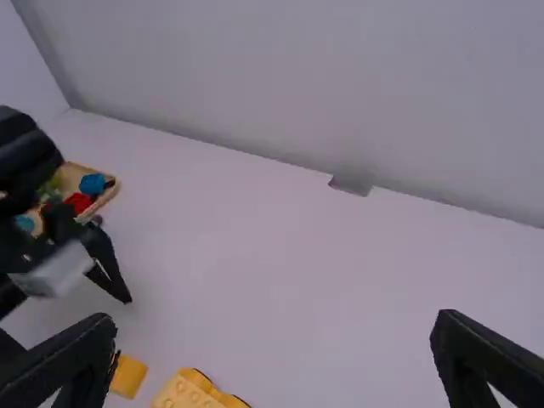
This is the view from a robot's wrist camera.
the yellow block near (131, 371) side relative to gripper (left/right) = Left
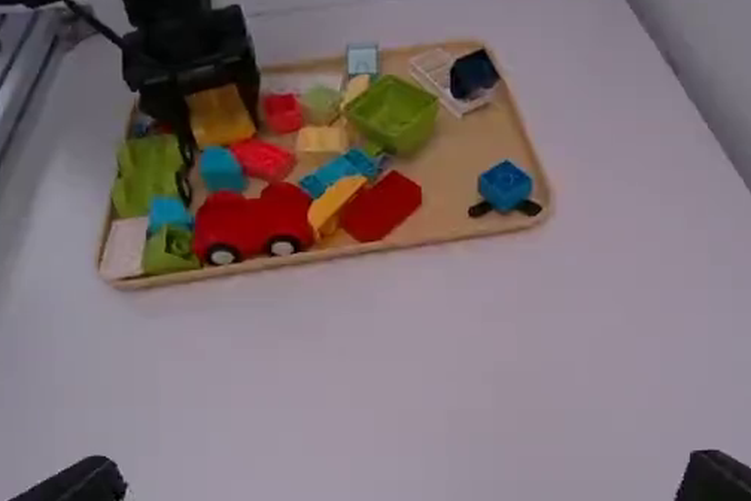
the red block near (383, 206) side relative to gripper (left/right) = Left
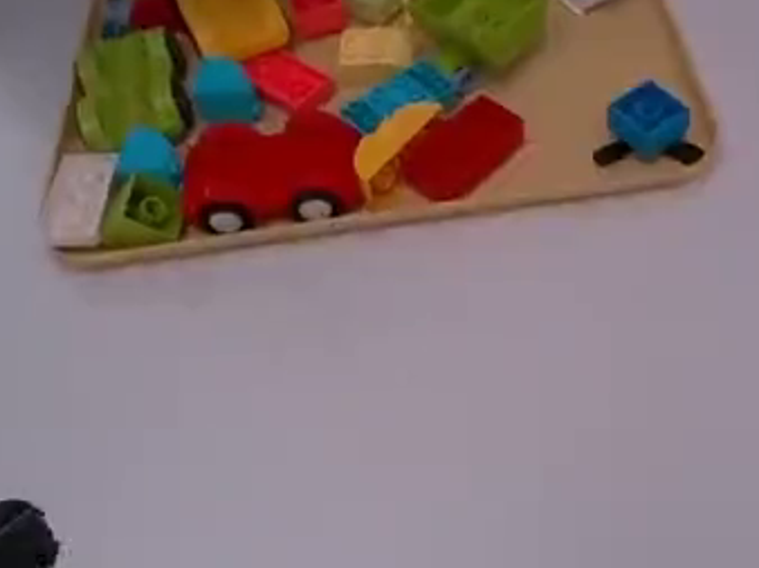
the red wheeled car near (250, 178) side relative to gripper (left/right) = Left
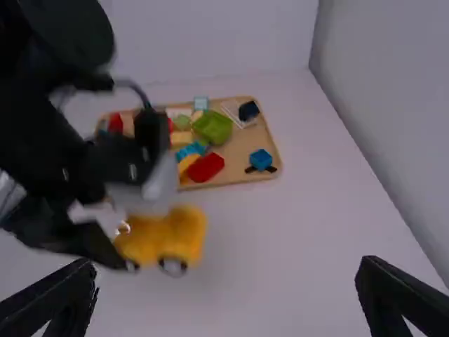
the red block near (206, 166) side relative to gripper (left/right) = Left
